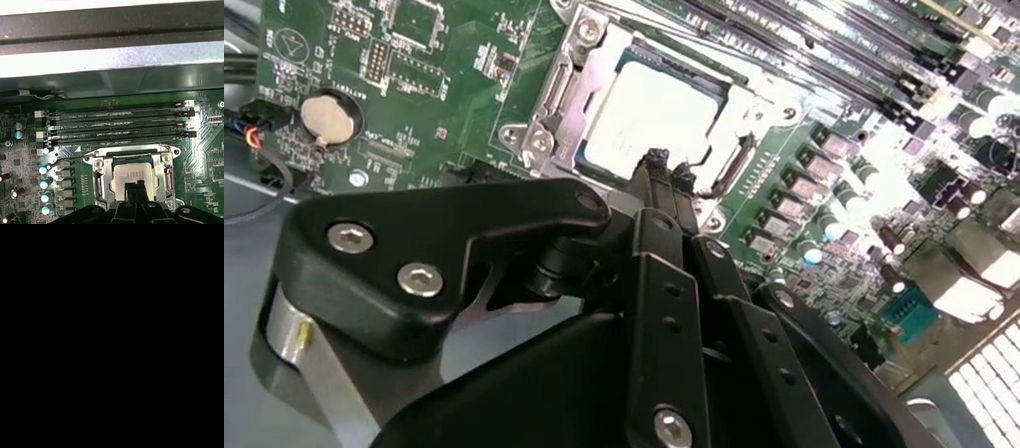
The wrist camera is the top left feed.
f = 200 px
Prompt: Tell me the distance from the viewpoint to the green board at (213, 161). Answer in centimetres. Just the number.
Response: 20.0

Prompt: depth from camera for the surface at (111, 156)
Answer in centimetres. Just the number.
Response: 20.1

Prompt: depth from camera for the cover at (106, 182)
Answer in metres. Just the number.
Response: 0.198

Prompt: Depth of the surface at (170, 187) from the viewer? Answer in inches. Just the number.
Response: 7.7

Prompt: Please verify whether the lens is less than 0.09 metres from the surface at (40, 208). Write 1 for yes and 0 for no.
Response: 0

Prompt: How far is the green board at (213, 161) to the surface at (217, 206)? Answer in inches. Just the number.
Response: 1.9

